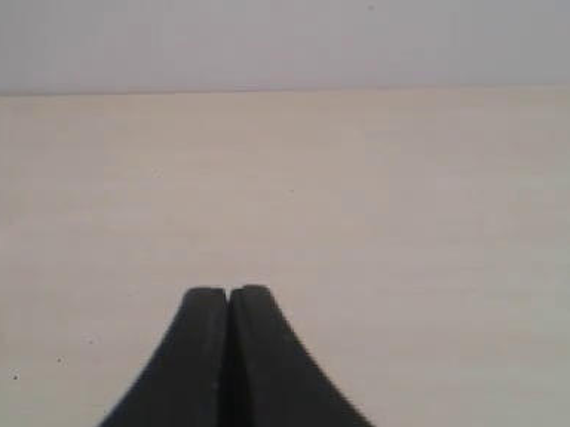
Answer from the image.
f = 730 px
How much greater is the camera distance to point x=563, y=95 than to point x=79, y=174? Round it. -> My estimate is 15 cm.
i need the depth for point x=495, y=252
Round it. -> I'd say 49 cm.
How far is point x=40, y=366 from where the picture was taken? Round it. -> I'd say 39 cm.
So how far away from us is point x=305, y=291 in this picture? Round it. -> 45 cm.
Is point x=379, y=122 farther from the camera than point x=57, y=326, or is it the other way around? -> I'd go with point x=379, y=122.
How much is the distance from point x=40, y=366 to point x=305, y=291? Round it. -> approx 16 cm
What's the length of the vector from point x=563, y=95 to point x=57, y=326? Round it. -> Close to 52 cm.
